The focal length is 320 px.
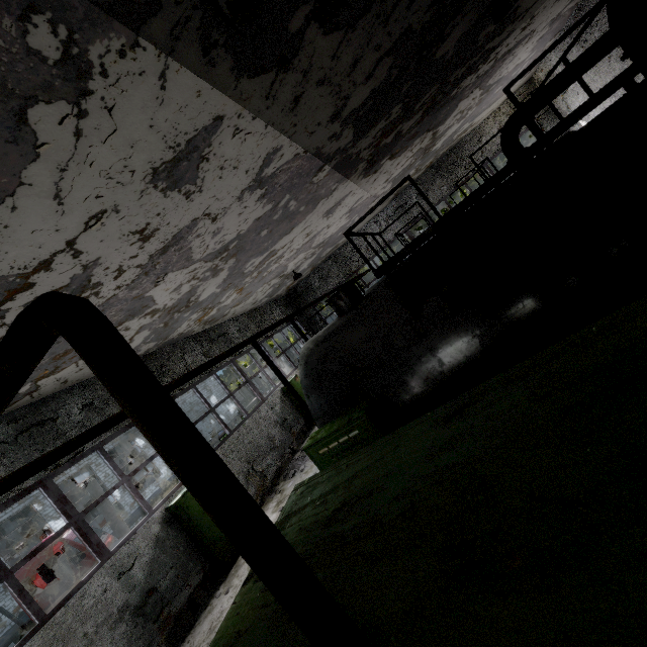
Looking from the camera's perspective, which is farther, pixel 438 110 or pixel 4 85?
pixel 438 110

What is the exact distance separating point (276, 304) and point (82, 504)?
42202 mm

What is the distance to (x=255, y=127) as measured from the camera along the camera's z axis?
5.04 m

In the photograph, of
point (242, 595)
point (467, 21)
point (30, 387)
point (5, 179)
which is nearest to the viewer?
point (242, 595)

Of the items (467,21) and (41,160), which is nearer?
(41,160)

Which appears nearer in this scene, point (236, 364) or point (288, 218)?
point (288, 218)

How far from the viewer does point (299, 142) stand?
632 centimetres

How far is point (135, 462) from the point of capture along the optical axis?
134ft

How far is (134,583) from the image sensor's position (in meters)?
7.77

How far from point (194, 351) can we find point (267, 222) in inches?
286

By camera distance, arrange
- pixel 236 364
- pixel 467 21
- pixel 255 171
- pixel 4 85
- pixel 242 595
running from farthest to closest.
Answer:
pixel 236 364 > pixel 467 21 > pixel 255 171 > pixel 4 85 > pixel 242 595

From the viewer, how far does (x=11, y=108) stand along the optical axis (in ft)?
8.85

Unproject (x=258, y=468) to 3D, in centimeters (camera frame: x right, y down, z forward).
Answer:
(-251, 559, 1246)

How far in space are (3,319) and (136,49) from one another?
4417 millimetres

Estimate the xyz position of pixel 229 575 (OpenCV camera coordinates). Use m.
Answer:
(-2.56, 6.91, 8.86)

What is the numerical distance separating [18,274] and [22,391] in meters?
4.79

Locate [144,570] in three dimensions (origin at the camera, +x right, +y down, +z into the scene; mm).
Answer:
(-4459, 6142, 8039)

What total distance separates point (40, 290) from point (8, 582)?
20.1ft

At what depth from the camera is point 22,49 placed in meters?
2.43

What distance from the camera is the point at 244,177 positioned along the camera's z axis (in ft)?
19.8

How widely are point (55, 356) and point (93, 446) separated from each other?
3.23 metres

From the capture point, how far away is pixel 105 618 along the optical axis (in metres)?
7.07

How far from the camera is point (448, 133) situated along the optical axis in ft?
47.4
